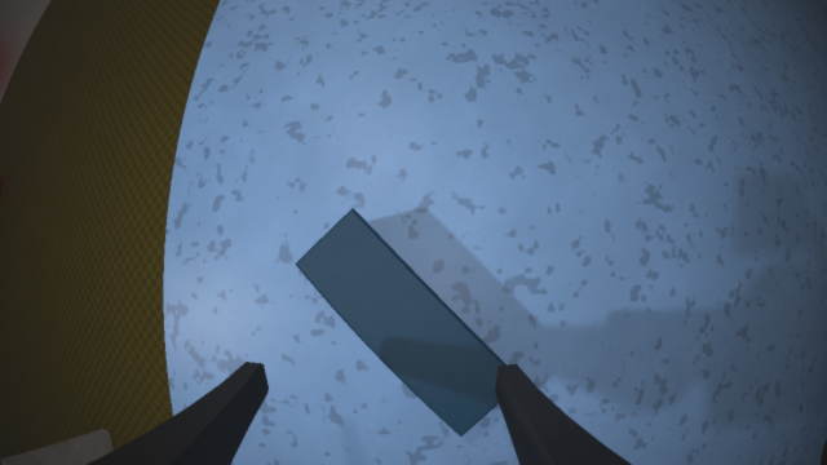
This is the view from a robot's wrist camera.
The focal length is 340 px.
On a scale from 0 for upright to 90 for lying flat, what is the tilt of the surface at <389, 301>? Roughly 90°
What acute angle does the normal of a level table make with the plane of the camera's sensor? Roughly 80°
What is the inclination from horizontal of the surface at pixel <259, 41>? Roughly 0°
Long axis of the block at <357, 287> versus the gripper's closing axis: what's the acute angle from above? Roughly 47°
